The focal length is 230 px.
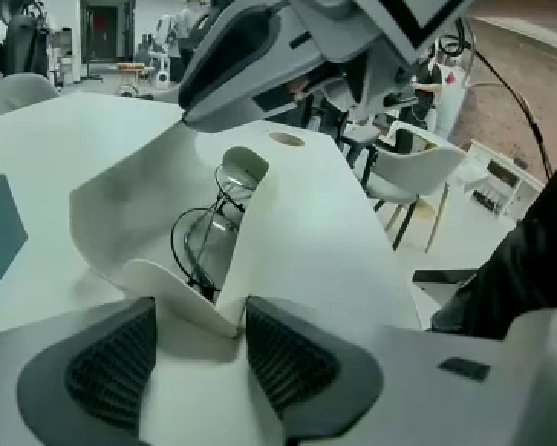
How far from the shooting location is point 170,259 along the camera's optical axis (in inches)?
4.80

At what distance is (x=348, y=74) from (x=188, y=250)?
0.449ft

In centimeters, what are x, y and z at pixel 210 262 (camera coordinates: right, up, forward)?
(-3.8, -2.4, 13.0)

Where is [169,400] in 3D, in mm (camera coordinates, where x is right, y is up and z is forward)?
(-40, -78, 81)

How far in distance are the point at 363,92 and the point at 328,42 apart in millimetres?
40

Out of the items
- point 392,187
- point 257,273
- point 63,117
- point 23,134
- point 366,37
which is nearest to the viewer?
point 366,37

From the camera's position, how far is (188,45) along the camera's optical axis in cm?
49.6

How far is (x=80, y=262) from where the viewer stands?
0.107 m

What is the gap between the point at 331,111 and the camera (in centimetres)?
131.8

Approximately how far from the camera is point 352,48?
0.289 feet

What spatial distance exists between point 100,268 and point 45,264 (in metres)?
0.040

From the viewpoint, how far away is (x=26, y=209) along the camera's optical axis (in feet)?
0.361

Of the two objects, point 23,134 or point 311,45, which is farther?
point 23,134

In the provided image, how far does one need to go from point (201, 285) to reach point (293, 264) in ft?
0.229

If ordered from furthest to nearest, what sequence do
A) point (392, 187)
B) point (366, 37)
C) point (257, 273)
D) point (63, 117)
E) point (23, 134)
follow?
point (392, 187) → point (63, 117) → point (23, 134) → point (257, 273) → point (366, 37)

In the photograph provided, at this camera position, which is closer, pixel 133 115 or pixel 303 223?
pixel 303 223

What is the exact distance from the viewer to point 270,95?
126 millimetres

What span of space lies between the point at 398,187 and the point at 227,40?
1249mm

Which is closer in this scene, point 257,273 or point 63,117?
point 257,273

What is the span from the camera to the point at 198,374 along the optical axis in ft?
0.311

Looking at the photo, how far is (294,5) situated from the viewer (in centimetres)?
9.8

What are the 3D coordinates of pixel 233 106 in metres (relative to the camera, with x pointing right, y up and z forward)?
(-0.024, 0.071, 0.128)

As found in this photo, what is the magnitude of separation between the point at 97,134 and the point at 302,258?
11.84 inches
